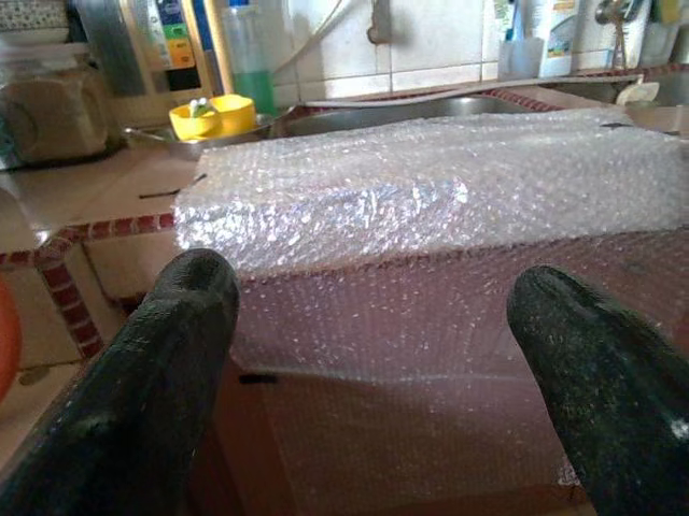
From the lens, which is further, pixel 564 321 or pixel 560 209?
pixel 560 209

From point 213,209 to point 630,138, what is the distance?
39.9cm

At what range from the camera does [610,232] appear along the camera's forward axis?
15.77 inches

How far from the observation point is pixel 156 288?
0.08 meters

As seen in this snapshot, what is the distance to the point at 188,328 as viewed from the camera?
0.235 feet

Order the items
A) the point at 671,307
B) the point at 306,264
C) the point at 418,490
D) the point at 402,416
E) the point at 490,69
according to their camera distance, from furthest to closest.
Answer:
the point at 490,69 → the point at 418,490 → the point at 402,416 → the point at 671,307 → the point at 306,264

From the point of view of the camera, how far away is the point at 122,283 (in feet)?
1.35

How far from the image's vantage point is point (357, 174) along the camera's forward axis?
1.295 feet

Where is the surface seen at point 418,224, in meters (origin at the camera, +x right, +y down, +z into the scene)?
(0.061, -0.028, 0.381)

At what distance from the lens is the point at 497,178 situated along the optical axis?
383 millimetres

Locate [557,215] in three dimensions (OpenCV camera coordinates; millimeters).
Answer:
(188, -37, 391)

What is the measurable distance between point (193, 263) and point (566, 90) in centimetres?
91.5

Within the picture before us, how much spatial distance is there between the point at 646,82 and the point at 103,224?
0.98 m

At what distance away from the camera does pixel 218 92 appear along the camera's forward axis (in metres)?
0.70

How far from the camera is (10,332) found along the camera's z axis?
0.32m

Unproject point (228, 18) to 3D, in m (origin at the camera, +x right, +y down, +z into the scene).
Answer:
(-0.180, -0.358, 0.650)

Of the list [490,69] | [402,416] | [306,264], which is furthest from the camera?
[490,69]

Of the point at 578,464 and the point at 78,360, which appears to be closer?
the point at 578,464

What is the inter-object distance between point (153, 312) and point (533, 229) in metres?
0.38

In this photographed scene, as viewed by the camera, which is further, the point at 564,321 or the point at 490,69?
the point at 490,69

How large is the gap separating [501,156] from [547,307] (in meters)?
0.34

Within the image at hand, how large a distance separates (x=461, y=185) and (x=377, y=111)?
49.2 cm

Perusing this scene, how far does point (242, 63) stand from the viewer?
0.68m
